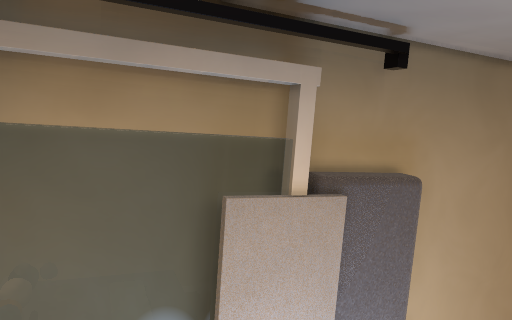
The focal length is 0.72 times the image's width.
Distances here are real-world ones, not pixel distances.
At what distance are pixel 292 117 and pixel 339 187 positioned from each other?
252 millimetres

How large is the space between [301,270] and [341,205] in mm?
211

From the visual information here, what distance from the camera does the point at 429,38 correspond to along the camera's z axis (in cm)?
122.4

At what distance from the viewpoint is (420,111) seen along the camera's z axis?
132.6 centimetres

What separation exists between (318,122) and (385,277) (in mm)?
541

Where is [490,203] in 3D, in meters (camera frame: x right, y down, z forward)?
(0.967, 0.179, 1.543)

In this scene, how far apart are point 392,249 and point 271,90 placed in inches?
24.96

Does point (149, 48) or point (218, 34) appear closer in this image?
point (149, 48)

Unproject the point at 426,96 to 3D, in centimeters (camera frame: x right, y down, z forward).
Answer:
(60.5, -22.5, 132.8)

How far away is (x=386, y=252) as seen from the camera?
3.891 ft

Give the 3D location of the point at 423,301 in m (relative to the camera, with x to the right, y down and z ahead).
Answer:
(0.653, 0.552, 1.459)

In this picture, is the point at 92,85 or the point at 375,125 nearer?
the point at 92,85

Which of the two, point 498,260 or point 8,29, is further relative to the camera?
point 498,260

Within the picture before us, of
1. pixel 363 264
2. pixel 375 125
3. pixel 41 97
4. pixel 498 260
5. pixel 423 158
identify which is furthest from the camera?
pixel 498 260

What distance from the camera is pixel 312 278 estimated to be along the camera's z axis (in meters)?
1.041

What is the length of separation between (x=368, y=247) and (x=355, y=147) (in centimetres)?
32.2

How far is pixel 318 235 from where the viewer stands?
3.379 ft

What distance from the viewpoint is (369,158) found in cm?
126.2

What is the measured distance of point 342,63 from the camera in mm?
1171

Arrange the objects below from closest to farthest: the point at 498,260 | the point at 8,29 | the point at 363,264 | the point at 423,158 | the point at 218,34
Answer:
1. the point at 8,29
2. the point at 218,34
3. the point at 363,264
4. the point at 423,158
5. the point at 498,260

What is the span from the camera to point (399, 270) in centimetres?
121.9

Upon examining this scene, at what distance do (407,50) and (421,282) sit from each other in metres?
0.887

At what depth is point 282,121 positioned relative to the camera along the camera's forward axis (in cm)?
111.4
